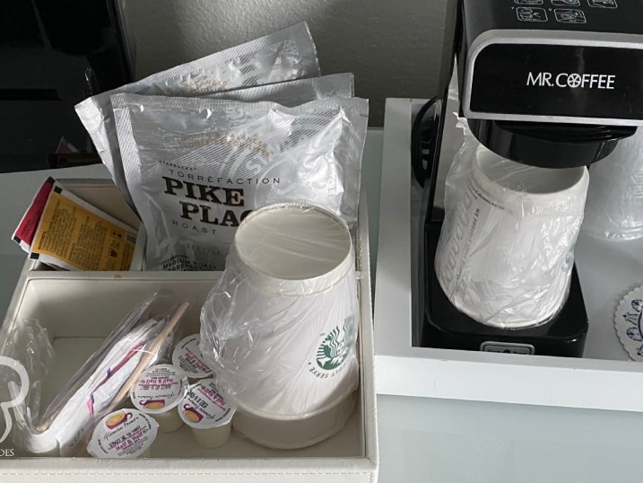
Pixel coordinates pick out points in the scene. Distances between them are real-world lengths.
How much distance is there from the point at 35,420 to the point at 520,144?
0.40 meters

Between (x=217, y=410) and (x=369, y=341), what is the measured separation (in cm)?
12

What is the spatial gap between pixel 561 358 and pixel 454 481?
128 mm

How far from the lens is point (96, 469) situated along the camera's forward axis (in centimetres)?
46

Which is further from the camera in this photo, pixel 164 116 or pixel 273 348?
pixel 164 116

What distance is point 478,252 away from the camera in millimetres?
551

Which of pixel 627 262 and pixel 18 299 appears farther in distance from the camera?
pixel 627 262

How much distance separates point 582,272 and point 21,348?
0.51 m

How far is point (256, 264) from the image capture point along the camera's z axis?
461 mm

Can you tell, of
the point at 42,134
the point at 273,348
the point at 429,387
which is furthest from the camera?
the point at 42,134

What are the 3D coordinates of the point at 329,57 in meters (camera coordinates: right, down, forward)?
(0.01, -0.22, 0.87)

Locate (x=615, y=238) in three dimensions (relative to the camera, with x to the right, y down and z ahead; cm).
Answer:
(30, 0, 73)

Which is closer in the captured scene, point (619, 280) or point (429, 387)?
point (429, 387)

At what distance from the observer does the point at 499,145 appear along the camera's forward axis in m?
0.49

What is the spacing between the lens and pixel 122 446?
1.69 ft

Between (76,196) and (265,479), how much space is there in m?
0.36

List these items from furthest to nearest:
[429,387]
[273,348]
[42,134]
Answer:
1. [42,134]
2. [429,387]
3. [273,348]

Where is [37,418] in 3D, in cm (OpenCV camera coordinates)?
(-21, 13, 54)

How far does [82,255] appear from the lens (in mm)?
642

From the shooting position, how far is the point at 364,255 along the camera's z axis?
61 centimetres

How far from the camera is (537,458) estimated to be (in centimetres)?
56

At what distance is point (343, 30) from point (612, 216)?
37 cm

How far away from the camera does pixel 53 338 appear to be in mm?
627
